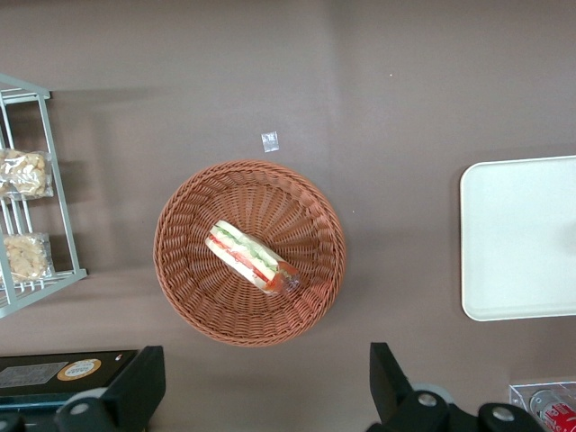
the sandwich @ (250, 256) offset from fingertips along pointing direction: 323 mm
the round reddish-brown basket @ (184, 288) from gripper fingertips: 439 mm
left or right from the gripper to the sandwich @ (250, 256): Left
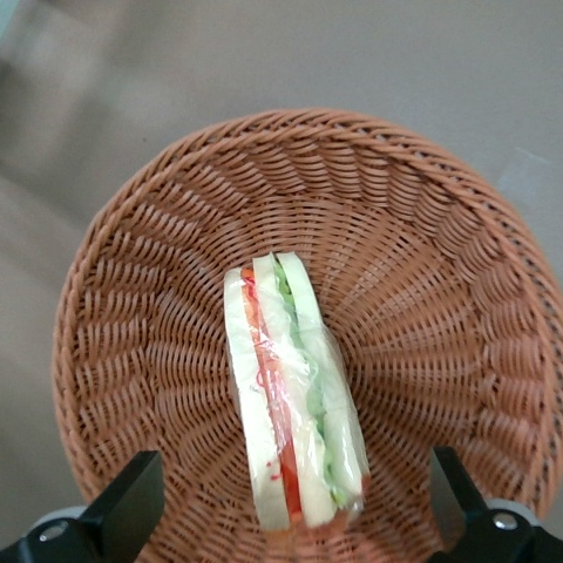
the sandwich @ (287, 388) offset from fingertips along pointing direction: 46 mm
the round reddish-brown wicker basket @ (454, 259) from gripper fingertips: 155 mm
